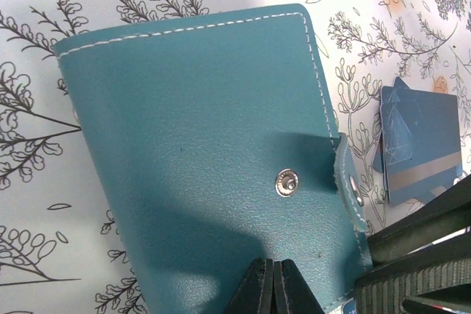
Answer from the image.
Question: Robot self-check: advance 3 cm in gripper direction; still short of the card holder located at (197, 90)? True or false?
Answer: false

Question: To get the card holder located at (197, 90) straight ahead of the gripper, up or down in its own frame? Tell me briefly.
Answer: The gripper should go up.

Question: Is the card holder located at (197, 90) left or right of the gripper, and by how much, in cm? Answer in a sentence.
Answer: Relative to the jaws, the side-to-side position of the card holder located at (197, 90) is 2.1 cm left.

